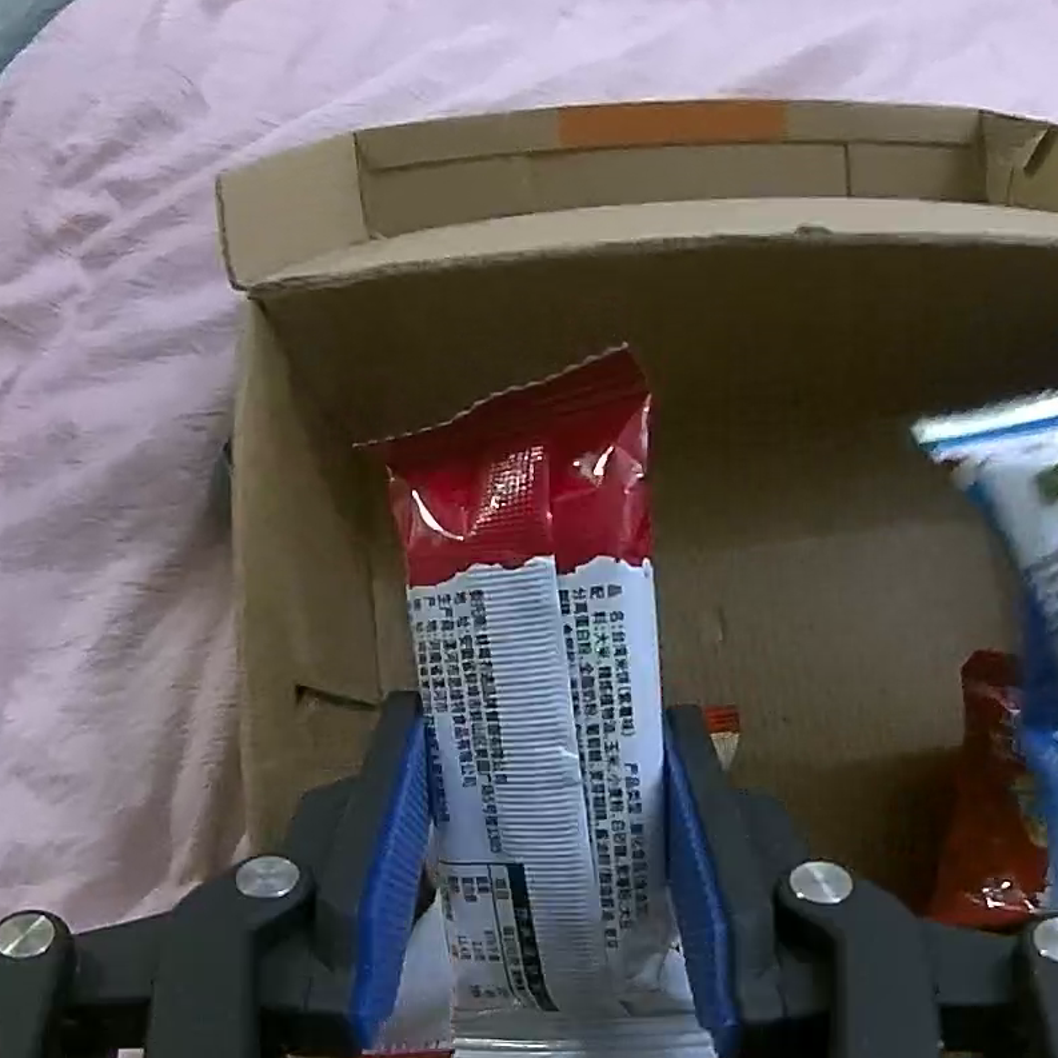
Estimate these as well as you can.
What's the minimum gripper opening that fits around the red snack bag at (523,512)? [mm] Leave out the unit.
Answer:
32
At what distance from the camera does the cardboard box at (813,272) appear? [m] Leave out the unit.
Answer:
0.175
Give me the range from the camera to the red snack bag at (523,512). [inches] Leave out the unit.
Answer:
4.4
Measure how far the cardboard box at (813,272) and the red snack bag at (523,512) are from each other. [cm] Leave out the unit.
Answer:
10.6
